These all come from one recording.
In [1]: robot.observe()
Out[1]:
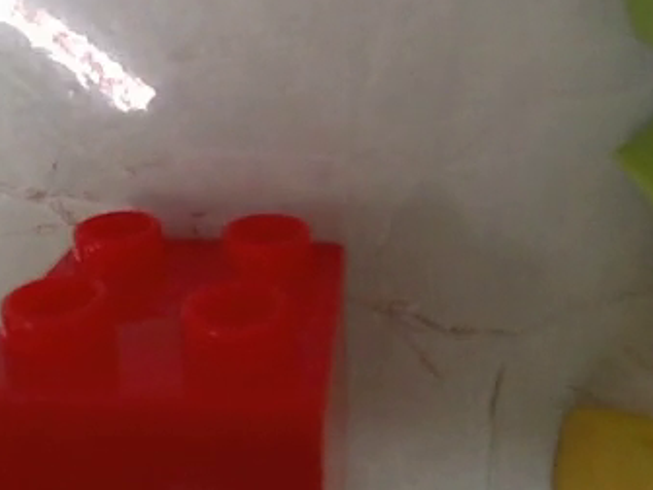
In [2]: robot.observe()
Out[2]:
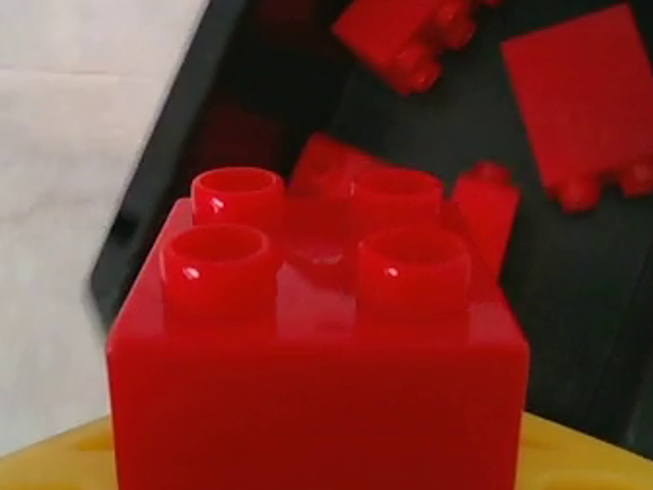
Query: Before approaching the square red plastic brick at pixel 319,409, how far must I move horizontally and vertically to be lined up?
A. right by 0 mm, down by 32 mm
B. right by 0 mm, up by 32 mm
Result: B
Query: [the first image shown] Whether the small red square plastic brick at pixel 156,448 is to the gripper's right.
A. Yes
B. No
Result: B
